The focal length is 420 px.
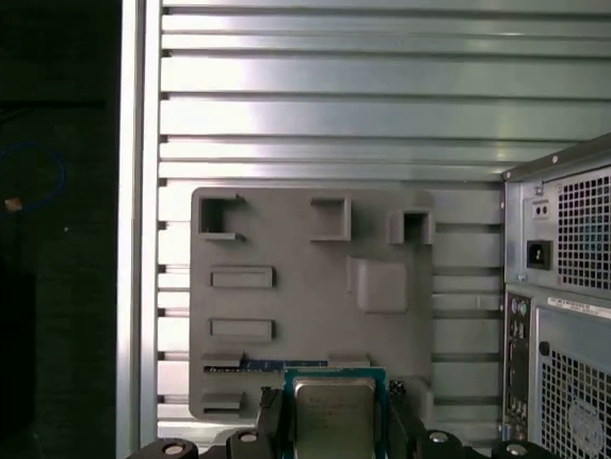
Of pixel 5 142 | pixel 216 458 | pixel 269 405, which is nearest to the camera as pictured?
pixel 216 458

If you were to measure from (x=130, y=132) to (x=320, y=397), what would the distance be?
0.330 metres

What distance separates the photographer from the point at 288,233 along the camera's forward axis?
38.0 cm

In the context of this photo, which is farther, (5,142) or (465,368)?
(5,142)

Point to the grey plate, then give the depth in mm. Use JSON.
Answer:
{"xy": [310, 299], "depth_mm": 378}

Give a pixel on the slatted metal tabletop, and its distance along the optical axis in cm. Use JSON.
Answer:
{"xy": [321, 98], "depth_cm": 39.3}

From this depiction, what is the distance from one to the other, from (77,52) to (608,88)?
135.5 cm

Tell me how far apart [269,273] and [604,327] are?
0.244 m

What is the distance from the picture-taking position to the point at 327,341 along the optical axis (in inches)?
14.84

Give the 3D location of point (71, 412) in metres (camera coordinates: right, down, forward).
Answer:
(-0.685, 0.537, 1.218)

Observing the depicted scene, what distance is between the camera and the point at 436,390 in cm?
38.2

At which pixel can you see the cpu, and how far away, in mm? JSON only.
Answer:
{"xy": [333, 420], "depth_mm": 148}

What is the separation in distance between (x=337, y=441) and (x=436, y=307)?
0.261 meters

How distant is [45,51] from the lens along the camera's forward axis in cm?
126.3

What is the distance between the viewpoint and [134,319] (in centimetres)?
38.6

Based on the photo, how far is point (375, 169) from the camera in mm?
390

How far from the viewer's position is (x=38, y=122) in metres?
1.259

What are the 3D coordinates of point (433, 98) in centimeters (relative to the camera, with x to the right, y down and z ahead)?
(11.9, -12.1, 39.2)

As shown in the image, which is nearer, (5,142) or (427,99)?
(427,99)

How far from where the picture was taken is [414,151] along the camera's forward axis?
0.391m
